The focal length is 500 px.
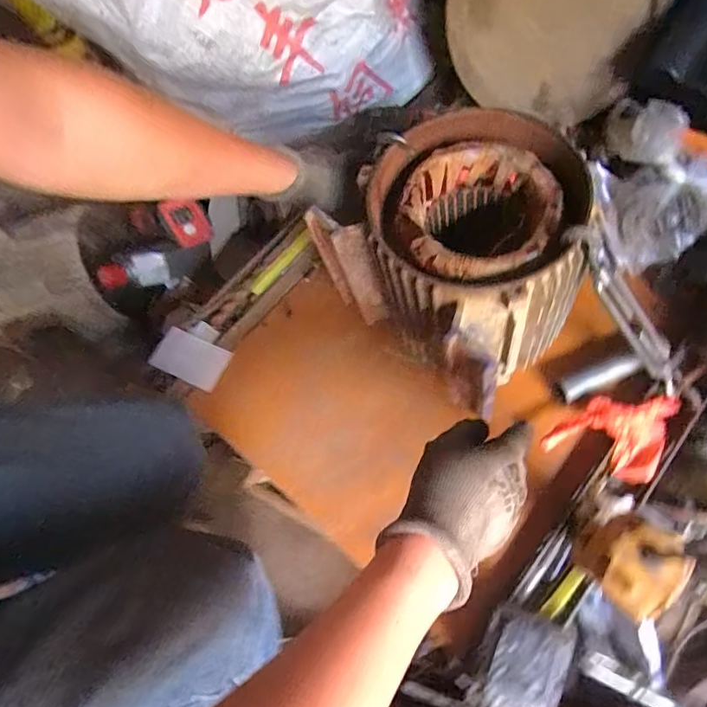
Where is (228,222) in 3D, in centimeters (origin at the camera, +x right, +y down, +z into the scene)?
(-21.8, -23.8, 95.2)

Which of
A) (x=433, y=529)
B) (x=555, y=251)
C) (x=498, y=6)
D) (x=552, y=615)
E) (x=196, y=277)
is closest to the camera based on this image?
(x=433, y=529)

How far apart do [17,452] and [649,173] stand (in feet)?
2.500

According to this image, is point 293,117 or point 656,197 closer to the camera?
point 656,197

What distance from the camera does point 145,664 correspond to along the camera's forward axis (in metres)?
0.334

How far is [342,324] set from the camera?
28.76 inches

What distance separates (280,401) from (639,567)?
0.497 m

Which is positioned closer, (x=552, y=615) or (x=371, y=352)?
(x=552, y=615)

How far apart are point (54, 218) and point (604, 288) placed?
2.850 feet

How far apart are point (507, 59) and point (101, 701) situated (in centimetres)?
89.5

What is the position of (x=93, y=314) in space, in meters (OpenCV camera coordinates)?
(-0.427, -0.066, 0.916)

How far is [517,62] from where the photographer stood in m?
0.755

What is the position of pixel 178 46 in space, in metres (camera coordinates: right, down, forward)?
(-0.214, -0.390, 0.672)

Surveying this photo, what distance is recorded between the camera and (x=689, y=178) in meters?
0.596

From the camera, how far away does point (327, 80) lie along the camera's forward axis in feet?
2.517

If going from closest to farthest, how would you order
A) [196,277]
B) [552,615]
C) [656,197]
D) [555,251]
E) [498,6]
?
[555,251] → [552,615] → [656,197] → [498,6] → [196,277]

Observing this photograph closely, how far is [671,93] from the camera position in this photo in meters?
0.618

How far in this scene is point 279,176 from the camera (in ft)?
1.727

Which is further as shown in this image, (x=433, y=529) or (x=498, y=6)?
(x=498, y=6)

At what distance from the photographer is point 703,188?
588 millimetres

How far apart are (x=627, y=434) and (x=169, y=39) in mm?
747

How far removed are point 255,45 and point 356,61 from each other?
0.154m

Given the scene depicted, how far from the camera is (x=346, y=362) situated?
0.713 m
